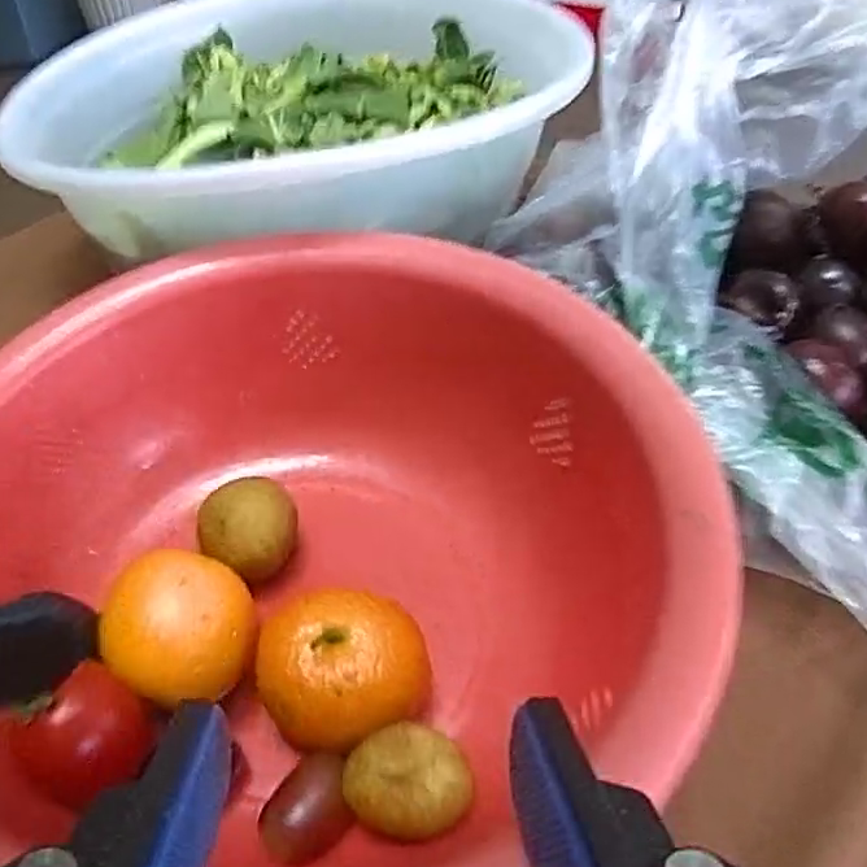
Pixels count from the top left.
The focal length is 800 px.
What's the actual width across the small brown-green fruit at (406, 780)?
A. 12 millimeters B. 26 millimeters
B
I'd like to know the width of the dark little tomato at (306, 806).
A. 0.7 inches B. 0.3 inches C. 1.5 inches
A
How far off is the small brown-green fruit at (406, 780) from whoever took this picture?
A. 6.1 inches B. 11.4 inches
A
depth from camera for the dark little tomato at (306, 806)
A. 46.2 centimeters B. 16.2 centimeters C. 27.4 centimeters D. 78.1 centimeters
B
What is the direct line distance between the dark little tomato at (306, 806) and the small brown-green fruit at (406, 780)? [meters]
0.024 meters.
